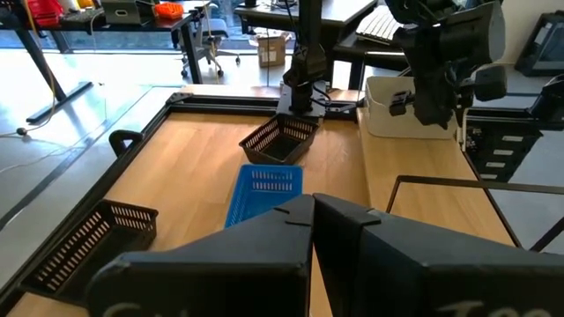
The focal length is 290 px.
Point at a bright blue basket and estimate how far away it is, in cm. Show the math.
Pixel: (269, 183)
Opposite edges: (232, 197), (301, 169)
Size in pixels = √((301 − 232)² + (197 − 169)²) = 74 px
Physical size ≈ 14.0 cm
Depth = focal length × physical size ÷ size in pixels = 290 × 14.0 ÷ 74 = 54.9 cm
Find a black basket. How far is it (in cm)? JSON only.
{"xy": [278, 142], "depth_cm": 72.3}
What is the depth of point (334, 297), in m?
0.076
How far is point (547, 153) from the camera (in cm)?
216.4
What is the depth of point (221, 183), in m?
0.593
